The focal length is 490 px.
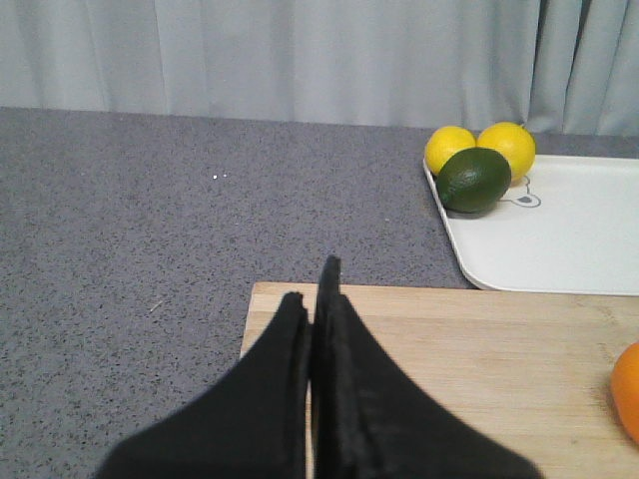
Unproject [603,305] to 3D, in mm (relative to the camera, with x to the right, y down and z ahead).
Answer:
(226, 71, 393)

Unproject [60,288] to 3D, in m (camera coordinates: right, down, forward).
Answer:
(-0.215, 0.059, 0.408)

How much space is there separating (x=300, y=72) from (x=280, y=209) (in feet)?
0.846

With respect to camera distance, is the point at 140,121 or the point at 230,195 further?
the point at 140,121

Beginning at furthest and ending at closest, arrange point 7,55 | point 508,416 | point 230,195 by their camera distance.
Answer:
point 7,55 > point 230,195 > point 508,416

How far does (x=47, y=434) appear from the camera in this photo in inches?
11.80

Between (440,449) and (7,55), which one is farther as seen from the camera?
(7,55)

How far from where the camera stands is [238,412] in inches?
2.67

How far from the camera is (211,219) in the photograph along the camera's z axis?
50.4 centimetres

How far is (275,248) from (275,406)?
39.6 centimetres

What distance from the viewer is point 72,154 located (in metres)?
0.612

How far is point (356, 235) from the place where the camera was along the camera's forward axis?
0.490m

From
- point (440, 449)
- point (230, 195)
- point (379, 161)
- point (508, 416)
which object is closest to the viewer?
point (440, 449)

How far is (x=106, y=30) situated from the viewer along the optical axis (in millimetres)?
660

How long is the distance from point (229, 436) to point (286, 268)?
1.248 ft

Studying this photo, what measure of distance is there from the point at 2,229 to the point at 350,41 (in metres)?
0.470

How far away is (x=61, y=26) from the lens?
0.660 m

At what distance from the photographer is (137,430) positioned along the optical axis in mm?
305

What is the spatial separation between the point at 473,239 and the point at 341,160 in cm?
21.3

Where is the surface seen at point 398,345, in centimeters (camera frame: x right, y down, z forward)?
(5.6, 9.1, 34.8)

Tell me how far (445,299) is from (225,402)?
341mm

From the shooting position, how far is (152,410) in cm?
31.6

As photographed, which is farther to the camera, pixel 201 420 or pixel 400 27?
pixel 400 27
